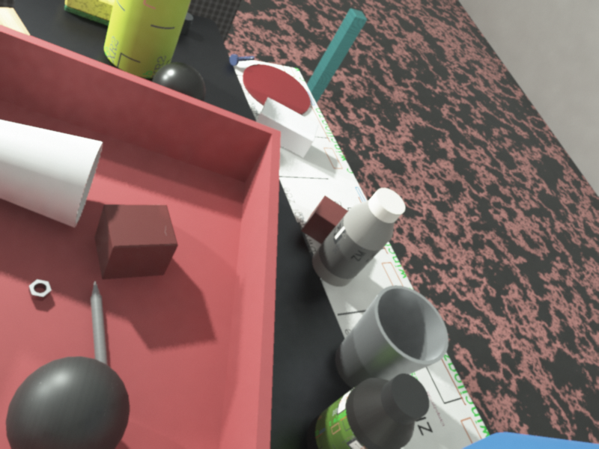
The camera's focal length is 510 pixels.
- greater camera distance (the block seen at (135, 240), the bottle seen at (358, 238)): the bottle
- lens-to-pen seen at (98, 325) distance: 0.371 m
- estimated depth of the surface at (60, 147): 0.377 m
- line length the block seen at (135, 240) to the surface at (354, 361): 0.203 m
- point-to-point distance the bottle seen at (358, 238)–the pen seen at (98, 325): 0.229 m
